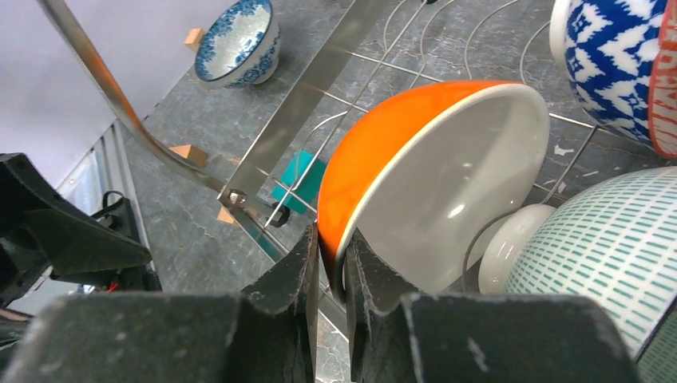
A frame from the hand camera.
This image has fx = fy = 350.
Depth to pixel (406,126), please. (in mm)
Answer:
116 mm
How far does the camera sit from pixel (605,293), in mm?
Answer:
81 mm
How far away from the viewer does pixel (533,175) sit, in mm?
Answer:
171 mm
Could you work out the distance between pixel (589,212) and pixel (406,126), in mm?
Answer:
59 mm
